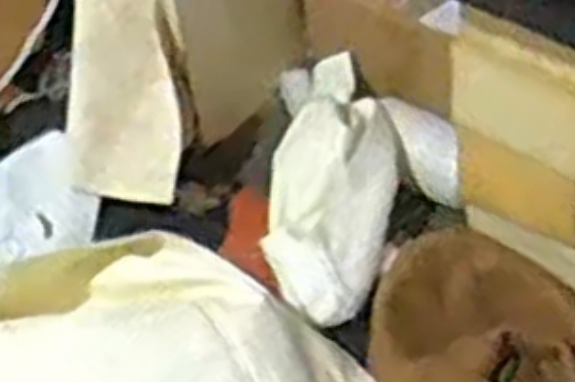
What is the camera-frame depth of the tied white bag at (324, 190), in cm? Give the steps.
Edge pixels: (352, 57), (313, 323)
Actual size parallel to the image plane ≈ 25.2 cm
Apparent size = sqrt((352 - 313)^2 + (323 - 57)^2) = 269 px
Focal length ≈ 1250 px
Distance from the camera = focal length * actual size / apparent size = 1250 * 25.2 / 269 = 117.1 cm
